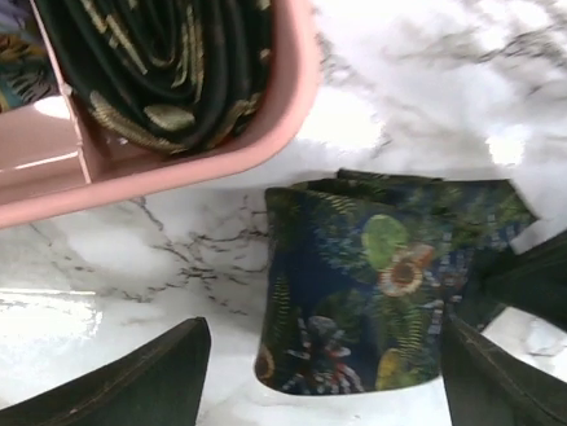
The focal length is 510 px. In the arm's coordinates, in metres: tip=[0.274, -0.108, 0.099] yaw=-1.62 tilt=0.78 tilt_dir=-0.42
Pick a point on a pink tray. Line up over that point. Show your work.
Pink tray: at (33, 163)
Where the gripper would land: (301, 314)
Gap right in the picture: about -0.088 m
Gap up in the picture: about 0.051 m
Picture right, in the arm's axes = (cos(yaw), sin(yaw)) = (cos(-1.62), sin(-1.62)) = (-0.049, -0.999)
Picture up, in the arm's axes = (-sin(yaw), cos(yaw)) = (0.999, -0.049)
Move = gap right * picture right + gap up * picture up = -0.088 * (-0.049, -0.999) + 0.051 * (0.999, -0.049) = (0.055, 0.085) m
Goal = tip + move = (0.274, -0.108) + (0.055, 0.085) = (0.329, -0.023) m
Distance to move = sqrt(0.055^2 + 0.085^2) = 0.101 m
Lined up before moving (within 0.02 m)? 0.101 >= 0.02, so no
